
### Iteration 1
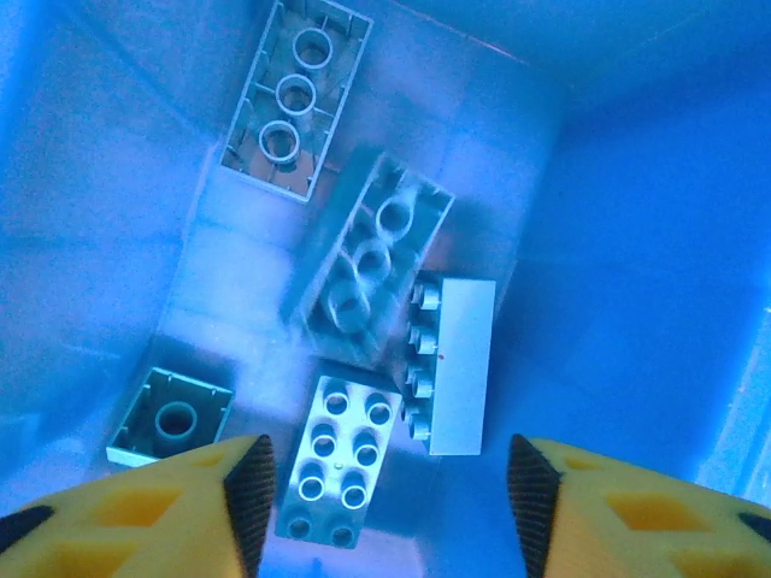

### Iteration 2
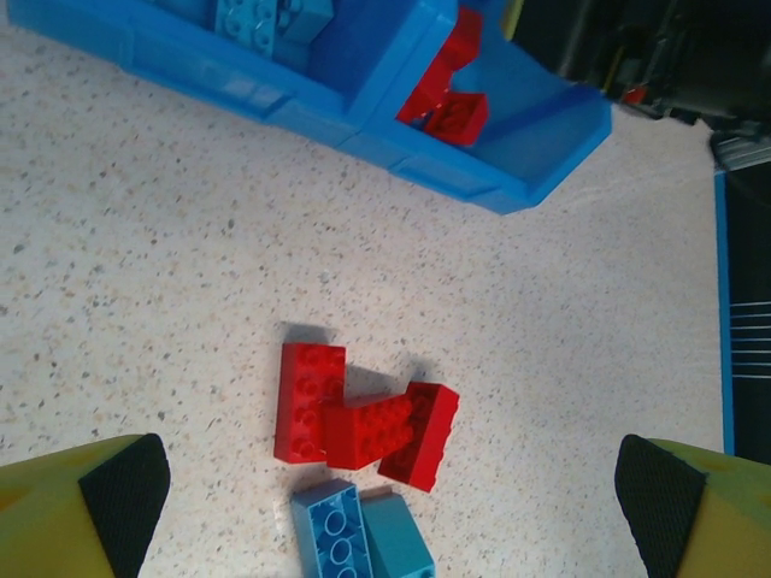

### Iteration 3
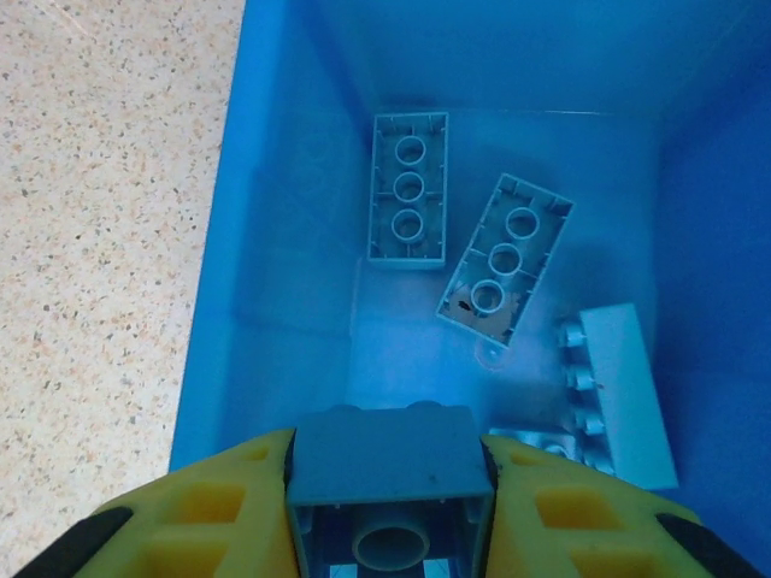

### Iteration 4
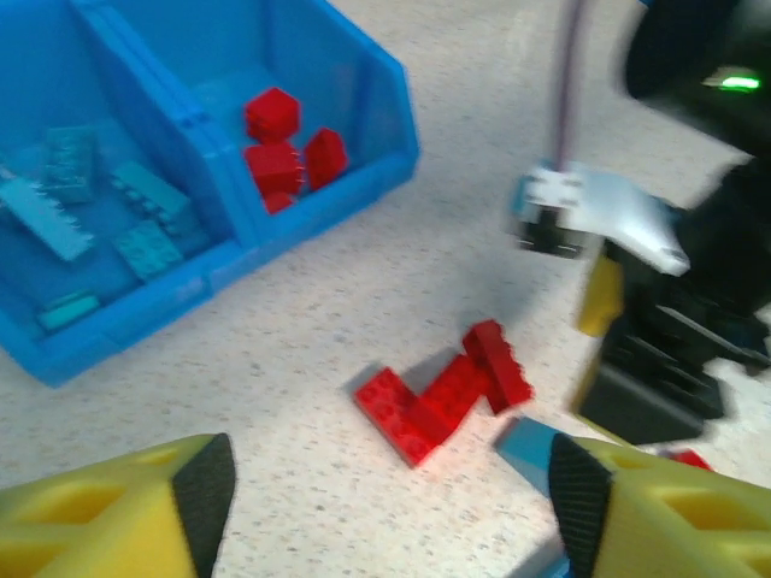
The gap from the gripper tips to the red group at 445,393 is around 21.7 cm.
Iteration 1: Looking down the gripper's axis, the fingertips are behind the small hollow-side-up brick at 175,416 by 5.7 cm.
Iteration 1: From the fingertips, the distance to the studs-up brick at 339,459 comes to 8.5 cm.
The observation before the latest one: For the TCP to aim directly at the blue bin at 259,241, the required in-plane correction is 3.4 cm left and 3.0 cm up.
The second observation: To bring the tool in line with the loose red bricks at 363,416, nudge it left.
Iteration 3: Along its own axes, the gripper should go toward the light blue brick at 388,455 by 0.1 cm left and 1.5 cm up.
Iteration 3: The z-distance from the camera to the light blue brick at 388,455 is 7.5 cm.
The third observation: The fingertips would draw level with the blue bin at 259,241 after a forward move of 4.3 cm.
